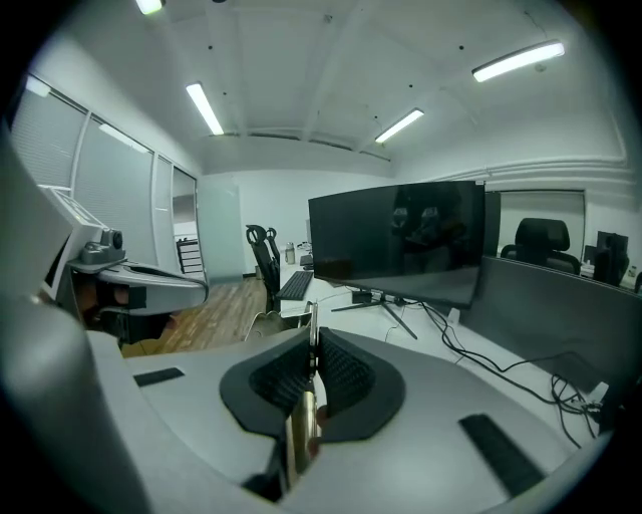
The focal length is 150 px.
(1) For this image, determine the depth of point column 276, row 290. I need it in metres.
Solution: 1.091 m
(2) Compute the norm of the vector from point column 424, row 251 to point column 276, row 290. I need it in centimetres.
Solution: 98.5 cm
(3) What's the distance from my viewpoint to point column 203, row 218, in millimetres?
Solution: 2818 mm
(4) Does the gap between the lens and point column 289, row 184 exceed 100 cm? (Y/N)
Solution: Y
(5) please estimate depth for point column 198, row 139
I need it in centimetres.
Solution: 245.9 cm
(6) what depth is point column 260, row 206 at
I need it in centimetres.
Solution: 324.0 cm
